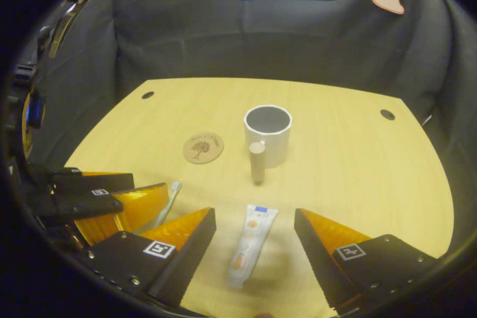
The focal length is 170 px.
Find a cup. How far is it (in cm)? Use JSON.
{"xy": [267, 119], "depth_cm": 31.1}
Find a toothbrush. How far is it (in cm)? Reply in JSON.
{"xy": [177, 184], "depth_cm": 27.8}
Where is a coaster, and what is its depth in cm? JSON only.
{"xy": [203, 147], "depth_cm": 34.8}
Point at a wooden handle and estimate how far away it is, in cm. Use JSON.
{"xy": [257, 152], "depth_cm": 21.6}
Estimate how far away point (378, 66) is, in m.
0.477
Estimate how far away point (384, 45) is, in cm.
40.6
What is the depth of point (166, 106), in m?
0.477
